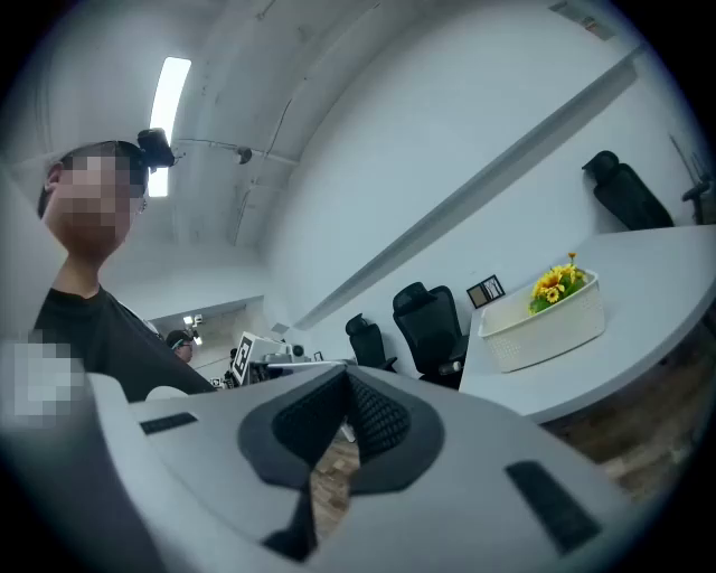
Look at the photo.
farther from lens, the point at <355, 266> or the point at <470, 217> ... The point at <355, 266>.
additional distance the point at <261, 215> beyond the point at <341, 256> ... 0.58 meters.
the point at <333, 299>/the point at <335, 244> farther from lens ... The point at <333, 299>.
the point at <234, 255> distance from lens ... 2.17 meters.
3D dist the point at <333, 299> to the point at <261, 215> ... 1.53 meters.
